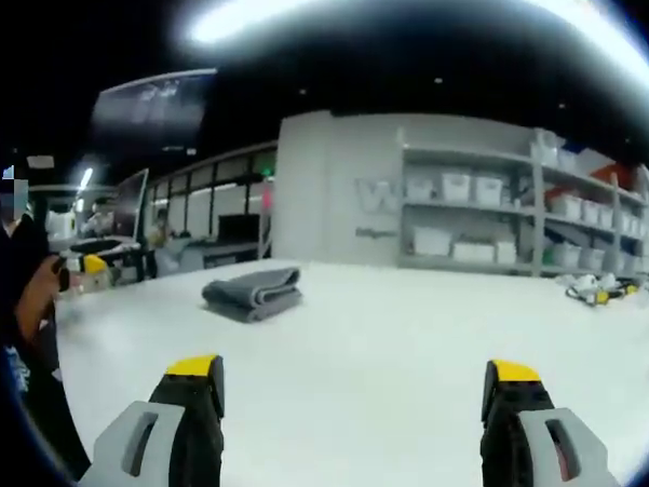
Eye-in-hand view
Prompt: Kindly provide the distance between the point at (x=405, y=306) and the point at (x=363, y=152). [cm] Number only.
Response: 266.1

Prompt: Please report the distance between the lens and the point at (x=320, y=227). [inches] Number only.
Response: 113.8

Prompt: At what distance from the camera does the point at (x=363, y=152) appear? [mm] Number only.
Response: 2789

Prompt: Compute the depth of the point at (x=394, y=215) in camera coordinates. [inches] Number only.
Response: 105.2

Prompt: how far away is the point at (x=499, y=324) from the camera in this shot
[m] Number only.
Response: 0.340

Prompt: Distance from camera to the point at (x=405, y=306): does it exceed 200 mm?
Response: yes

